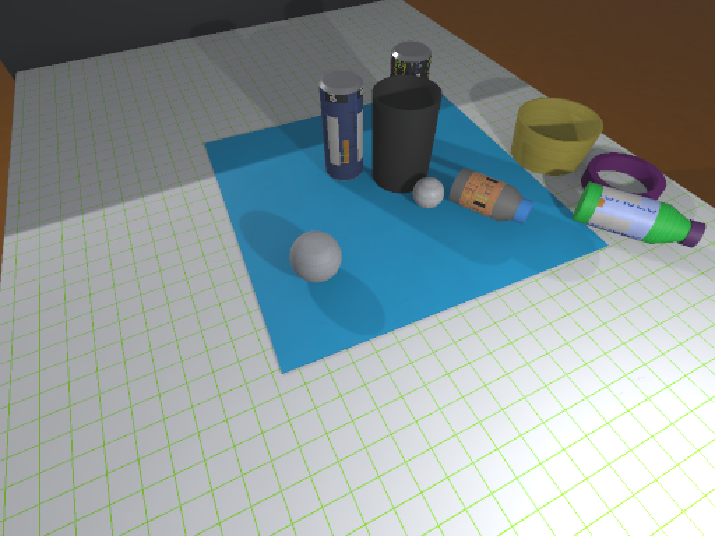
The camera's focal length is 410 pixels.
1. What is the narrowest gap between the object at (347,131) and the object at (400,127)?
roughly 0.4 inches
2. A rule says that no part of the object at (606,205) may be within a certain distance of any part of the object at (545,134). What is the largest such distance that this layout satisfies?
roughly 2.2 inches
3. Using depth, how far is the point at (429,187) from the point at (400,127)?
roughly 3.2 inches
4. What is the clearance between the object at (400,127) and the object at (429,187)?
roughly 0.4 inches
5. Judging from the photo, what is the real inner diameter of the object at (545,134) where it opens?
roughly 4.2 inches
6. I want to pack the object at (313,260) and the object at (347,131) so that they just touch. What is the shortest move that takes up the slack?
roughly 5.2 inches
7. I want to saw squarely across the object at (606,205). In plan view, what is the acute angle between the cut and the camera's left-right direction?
roughly 62°
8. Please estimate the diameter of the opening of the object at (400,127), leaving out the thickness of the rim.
roughly 3.2 inches
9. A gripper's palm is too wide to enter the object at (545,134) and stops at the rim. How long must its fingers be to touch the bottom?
roughly 2.2 inches
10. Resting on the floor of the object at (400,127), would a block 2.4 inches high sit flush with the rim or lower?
yep
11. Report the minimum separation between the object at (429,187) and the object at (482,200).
roughly 0.3 inches
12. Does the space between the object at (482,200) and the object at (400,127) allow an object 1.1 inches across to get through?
yep
